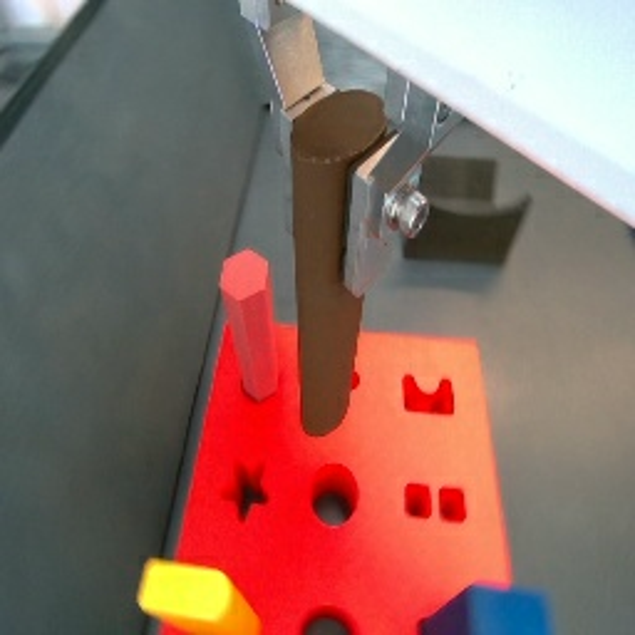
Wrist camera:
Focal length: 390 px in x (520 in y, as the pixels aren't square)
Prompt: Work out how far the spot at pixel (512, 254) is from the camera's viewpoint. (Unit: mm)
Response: 461

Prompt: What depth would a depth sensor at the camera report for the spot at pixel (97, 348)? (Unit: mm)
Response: 316

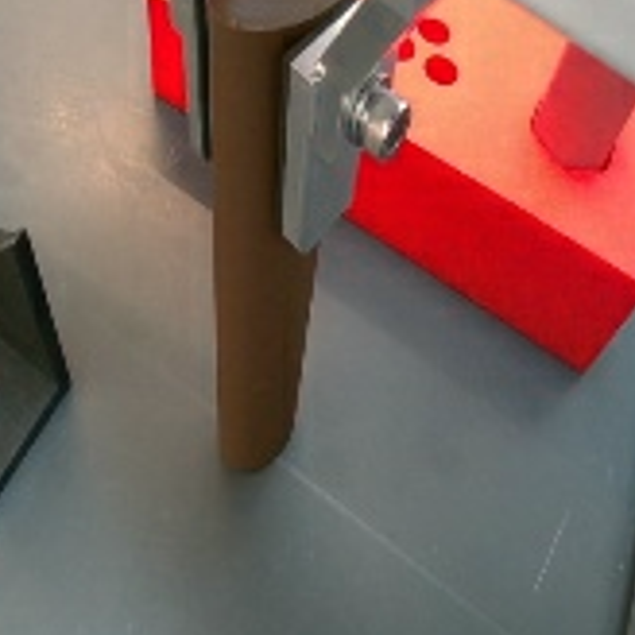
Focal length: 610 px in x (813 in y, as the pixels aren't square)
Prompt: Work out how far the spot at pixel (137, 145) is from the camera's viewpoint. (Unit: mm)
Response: 291

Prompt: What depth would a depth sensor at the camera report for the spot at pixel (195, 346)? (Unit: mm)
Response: 250

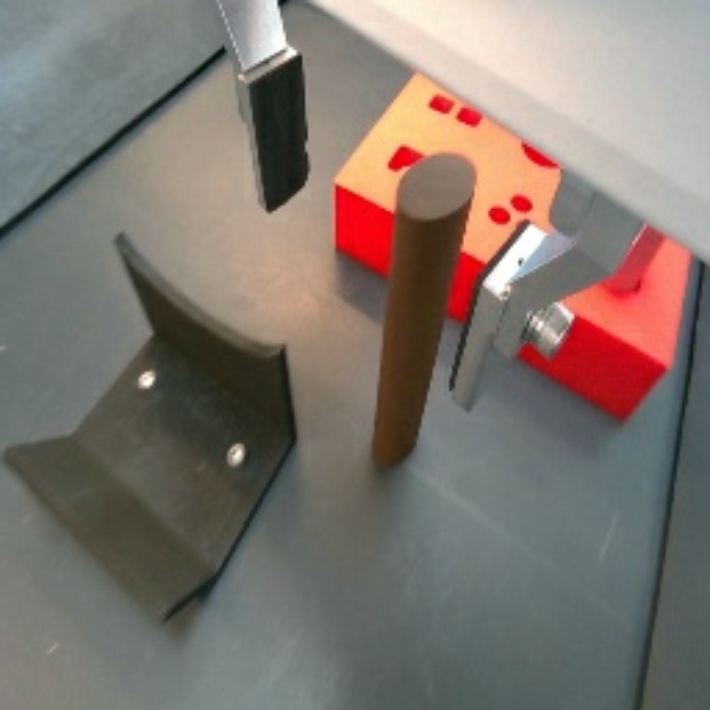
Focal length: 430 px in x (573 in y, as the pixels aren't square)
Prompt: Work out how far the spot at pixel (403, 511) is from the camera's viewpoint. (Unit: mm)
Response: 257

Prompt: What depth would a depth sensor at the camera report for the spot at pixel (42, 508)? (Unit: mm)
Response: 254

